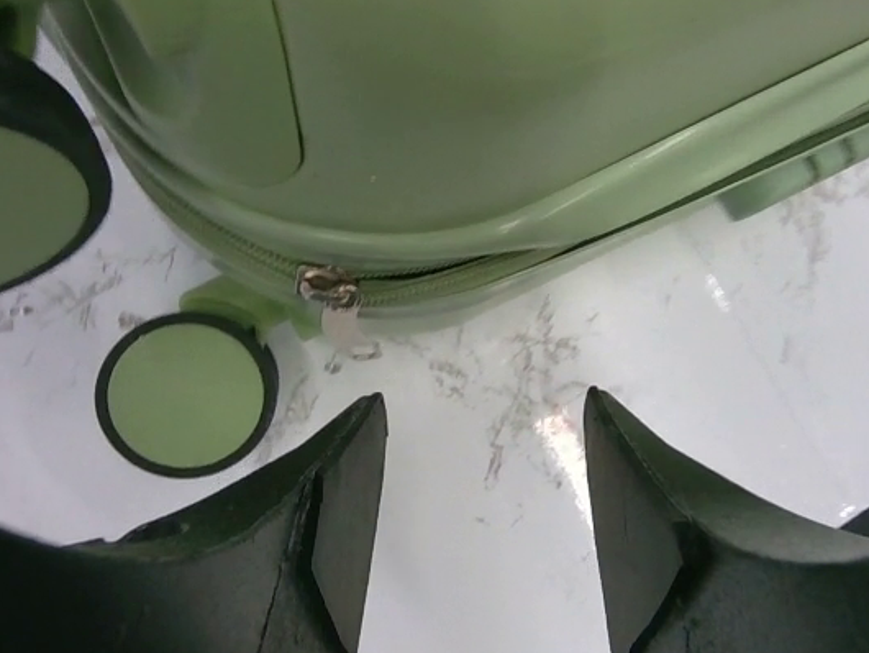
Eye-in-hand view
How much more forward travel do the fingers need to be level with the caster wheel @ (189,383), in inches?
about 1.8 inches
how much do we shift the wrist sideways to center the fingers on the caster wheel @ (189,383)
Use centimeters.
left: 10.3 centimeters
